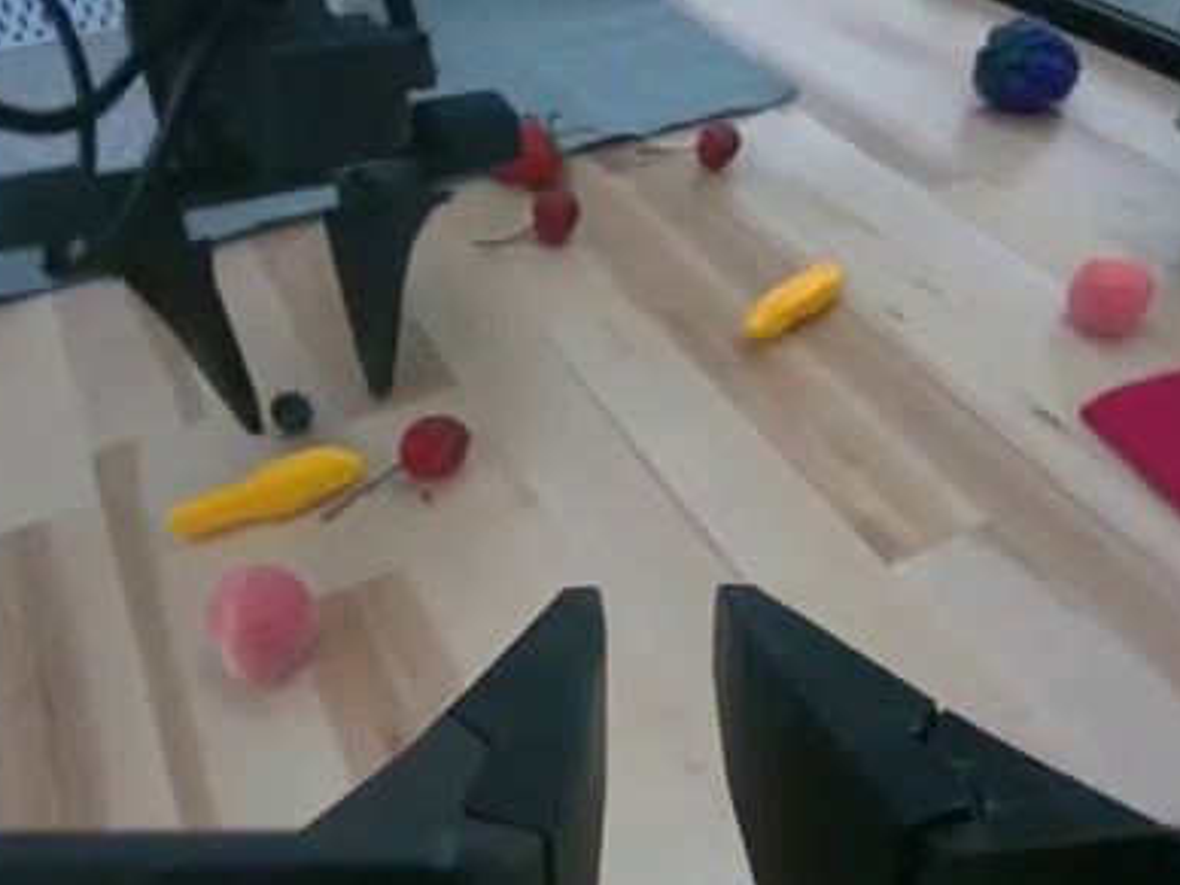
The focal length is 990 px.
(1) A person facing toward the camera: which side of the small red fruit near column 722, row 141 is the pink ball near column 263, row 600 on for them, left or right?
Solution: Right.
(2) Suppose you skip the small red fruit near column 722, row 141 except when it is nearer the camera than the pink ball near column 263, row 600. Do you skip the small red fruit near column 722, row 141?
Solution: Yes.
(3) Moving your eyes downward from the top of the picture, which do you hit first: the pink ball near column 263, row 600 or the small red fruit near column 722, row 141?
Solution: The small red fruit.
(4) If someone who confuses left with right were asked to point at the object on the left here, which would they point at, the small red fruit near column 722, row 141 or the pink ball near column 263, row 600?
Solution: The small red fruit.
